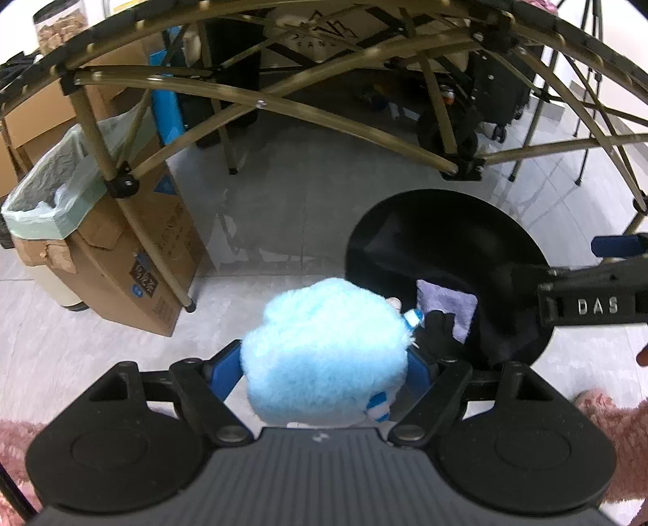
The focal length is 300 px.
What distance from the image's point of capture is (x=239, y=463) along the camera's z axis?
50 mm

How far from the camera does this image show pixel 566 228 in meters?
0.660

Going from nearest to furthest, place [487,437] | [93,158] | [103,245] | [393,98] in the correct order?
[487,437] < [93,158] < [103,245] < [393,98]

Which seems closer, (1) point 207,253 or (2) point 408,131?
(1) point 207,253

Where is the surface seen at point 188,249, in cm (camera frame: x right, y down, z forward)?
(-26.7, -4.5, 56.4)

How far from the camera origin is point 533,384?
73 millimetres

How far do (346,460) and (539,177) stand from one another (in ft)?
3.610

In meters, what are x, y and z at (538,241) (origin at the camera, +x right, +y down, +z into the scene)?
(0.558, -0.077, 0.632)

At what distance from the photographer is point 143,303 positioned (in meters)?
0.431

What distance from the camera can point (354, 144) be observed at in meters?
0.864

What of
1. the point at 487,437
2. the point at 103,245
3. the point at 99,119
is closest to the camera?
the point at 487,437

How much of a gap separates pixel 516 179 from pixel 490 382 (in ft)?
3.098

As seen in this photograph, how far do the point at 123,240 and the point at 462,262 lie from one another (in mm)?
476

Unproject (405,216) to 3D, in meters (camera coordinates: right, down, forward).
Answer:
(0.100, -0.065, 0.346)

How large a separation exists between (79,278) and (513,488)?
0.550 metres

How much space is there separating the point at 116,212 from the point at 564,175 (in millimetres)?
1303

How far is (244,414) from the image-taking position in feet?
1.448

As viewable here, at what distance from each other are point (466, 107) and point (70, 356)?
3.753 feet

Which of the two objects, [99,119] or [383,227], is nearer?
[383,227]

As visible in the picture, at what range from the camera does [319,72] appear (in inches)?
8.55

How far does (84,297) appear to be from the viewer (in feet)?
1.469

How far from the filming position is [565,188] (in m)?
0.768

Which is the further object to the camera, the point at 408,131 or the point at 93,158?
the point at 408,131
